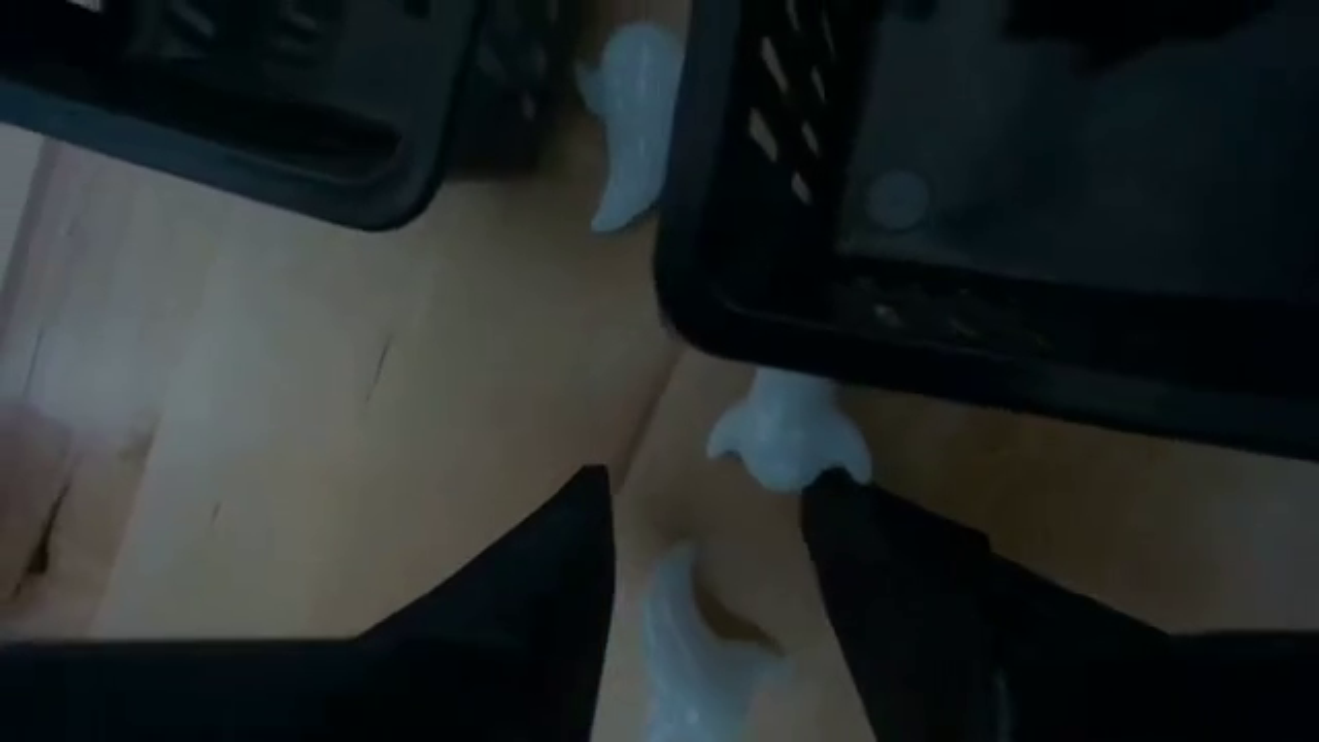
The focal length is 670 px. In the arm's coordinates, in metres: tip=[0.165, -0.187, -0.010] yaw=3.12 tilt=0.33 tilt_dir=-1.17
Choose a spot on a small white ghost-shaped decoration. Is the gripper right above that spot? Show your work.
Small white ghost-shaped decoration: at (786, 429)
Spot straight below the gripper: (726, 492)
Gap right in the image ≈ 0.010 m
Gap up in the image ≈ 0.011 m
Image right, in the arm's axes = (cos(yaw), sin(yaw)) = (cos(3.12), sin(3.12)) = (-1.000, 0.022)
Image up, in the arm's axes = (-sin(yaw), cos(yaw)) = (-0.022, -1.000)
Move = gap right · image right + gap up · image up = 0.010 · (-1.000, 0.022) + 0.011 · (-0.022, -1.000) = (-0.010, -0.011) m
Target = tip + move = (0.165, -0.187) + (-0.010, -0.011) = (0.155, -0.198) m
Distance to move = √((-0.010)² + (-0.011)²) = 0.015 m
Lined up (within 0.02 m)? 0.015 < 0.02, so yes
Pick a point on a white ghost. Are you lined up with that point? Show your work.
White ghost: at (707, 670)
Spot straight below the gripper: (726, 492)
Gap right in the image ≈ -0.003 m
Gap up in the image ≈ -0.030 m
Image right, in the arm's axes = (cos(yaw), sin(yaw)) = (cos(3.12), sin(3.12)) = (-1.000, 0.022)
Image up, in the arm's axes = (-sin(yaw), cos(yaw)) = (-0.022, -1.000)
Move = gap right · image right + gap up · image up = -0.003 · (-1.000, 0.022) + (-0.030) · (-0.022, -1.000) = (0.004, 0.030) m
Target = tip + move = (0.165, -0.187) + (0.004, 0.030) = (0.169, -0.157) m
Distance to move = √(0.004² + 0.030²) = 0.030 m
Lined up (within 0.02 m)? 0.030 ≥ 0.02, so no
